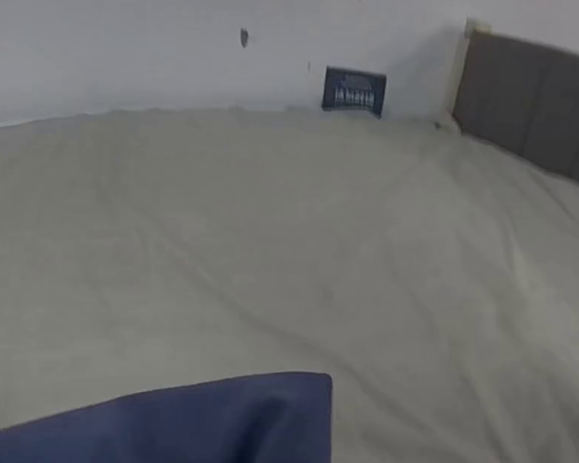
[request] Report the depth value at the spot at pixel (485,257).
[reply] 18 inches.
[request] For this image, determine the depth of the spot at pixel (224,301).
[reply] 13 inches.
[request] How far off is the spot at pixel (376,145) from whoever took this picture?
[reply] 31 inches.
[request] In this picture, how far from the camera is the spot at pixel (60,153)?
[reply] 24 inches.
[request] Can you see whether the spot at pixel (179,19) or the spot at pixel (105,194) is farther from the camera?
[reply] The spot at pixel (179,19).
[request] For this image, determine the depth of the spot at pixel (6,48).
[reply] 34 inches.
